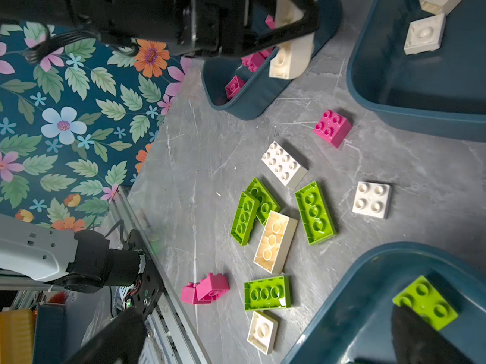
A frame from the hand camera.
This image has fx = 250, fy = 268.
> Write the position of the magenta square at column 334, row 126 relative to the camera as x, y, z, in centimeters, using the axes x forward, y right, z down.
[29.4, 8.3, -5.4]
